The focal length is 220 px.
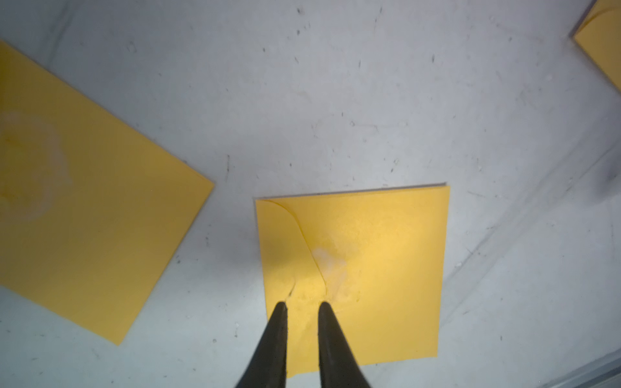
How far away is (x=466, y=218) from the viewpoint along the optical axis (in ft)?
0.427

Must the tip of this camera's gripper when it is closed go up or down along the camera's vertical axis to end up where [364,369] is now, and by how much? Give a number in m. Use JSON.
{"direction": "down", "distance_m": 0.061}

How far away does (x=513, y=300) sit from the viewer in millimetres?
143

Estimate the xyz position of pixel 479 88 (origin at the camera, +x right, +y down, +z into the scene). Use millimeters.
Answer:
(94, -52, 117)

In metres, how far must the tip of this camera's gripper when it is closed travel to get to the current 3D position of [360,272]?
0.049

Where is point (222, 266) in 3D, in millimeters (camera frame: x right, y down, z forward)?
(-48, 41, 126)

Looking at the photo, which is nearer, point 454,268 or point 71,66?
point 71,66

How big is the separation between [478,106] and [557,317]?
0.150 meters

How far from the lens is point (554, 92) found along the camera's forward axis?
12.0 cm

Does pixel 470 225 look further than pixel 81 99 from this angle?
Yes

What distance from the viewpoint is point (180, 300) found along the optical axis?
5.04 inches

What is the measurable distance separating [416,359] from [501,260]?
82mm

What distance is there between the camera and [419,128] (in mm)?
118

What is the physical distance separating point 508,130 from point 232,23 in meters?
0.156

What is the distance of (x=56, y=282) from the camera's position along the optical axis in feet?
0.396

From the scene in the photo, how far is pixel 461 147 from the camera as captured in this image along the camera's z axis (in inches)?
4.80

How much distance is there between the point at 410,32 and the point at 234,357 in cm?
20.1

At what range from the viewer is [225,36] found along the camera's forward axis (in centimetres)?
10.4

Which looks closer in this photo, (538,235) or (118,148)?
(118,148)

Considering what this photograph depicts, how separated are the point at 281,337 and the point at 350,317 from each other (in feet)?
0.255

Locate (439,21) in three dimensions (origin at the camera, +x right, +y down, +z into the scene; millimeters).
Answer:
(67, -80, 109)

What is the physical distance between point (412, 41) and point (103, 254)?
0.195 m

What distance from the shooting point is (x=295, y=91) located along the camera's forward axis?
111mm

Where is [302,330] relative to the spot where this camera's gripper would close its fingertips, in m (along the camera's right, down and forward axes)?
(-0.002, 0.032, 0.042)

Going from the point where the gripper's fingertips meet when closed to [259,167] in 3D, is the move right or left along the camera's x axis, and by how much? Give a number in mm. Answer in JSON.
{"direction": "left", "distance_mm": 25}
